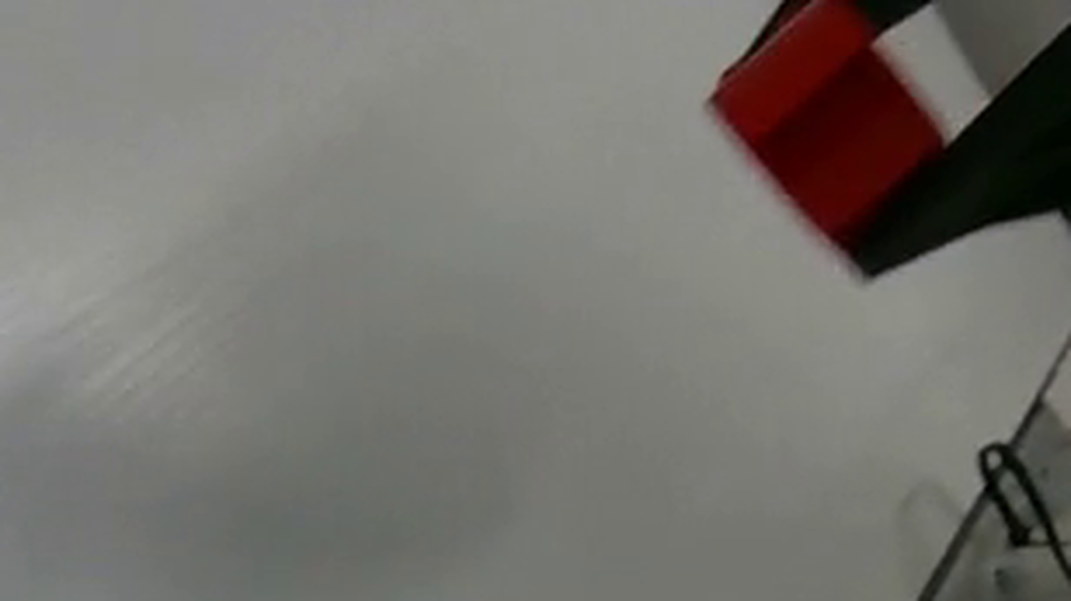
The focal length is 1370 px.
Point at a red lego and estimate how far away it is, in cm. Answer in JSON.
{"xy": [815, 102], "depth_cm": 25.5}
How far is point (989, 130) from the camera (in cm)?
26.2
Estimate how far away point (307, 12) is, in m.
0.477
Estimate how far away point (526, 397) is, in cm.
50.1
